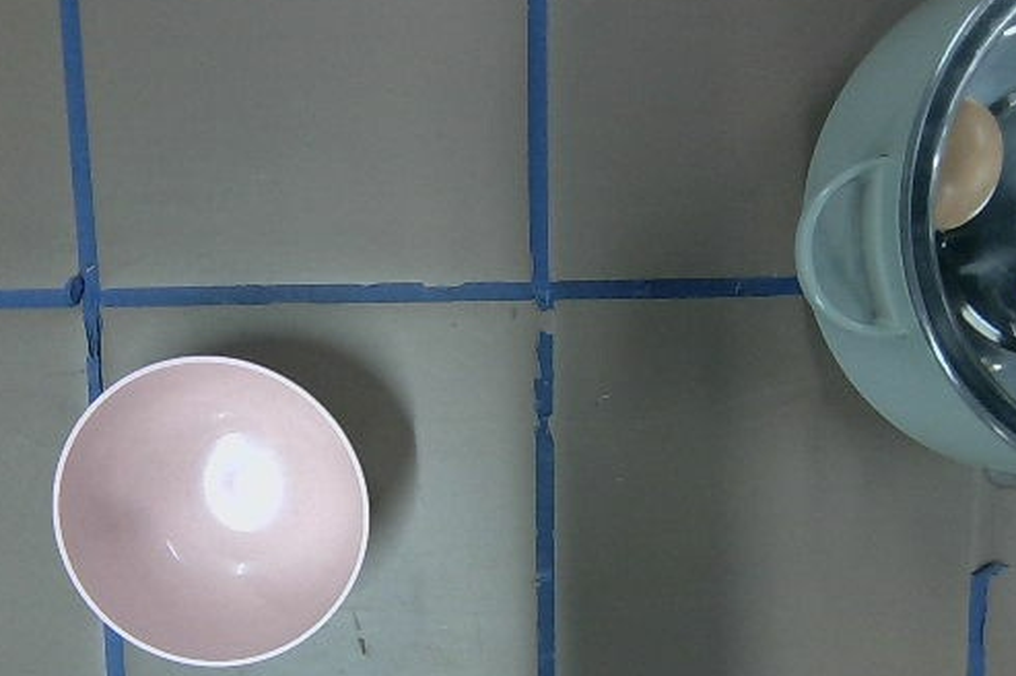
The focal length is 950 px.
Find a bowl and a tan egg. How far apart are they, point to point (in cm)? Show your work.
Bowl: at (213, 503), depth ≈ 51.0 cm
Tan egg: at (971, 151), depth ≈ 42.1 cm
Offset in the image plane ≈ 39.6 cm
Depth offset = 51.0 - 42.1 = 8.9 cm
Total distance = √(offset in the image plane² + depth offset²) = √(39.6² + 8.9²) = 40.6 cm
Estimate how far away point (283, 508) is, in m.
0.510
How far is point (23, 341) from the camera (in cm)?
50.3
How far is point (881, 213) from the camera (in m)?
0.380
